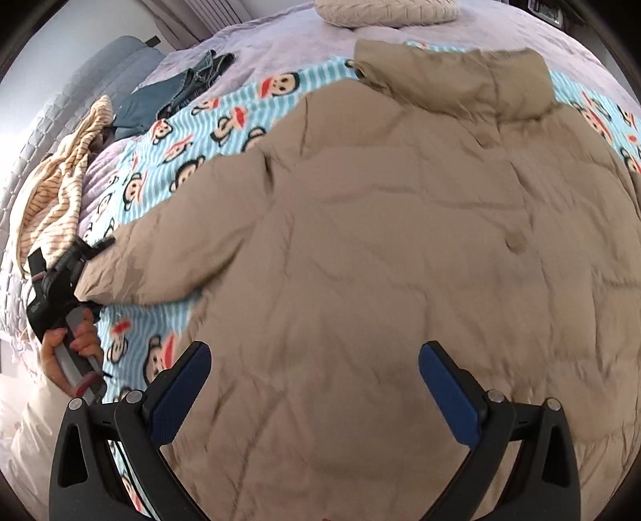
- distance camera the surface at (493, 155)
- Approximately 0.161 m.
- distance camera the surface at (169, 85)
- Approximately 0.496 m.
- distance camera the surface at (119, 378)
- Approximately 0.225 m.
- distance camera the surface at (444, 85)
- Approximately 0.148 m.
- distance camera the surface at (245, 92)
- Approximately 0.321 m.
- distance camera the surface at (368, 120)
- Approximately 0.205 m.
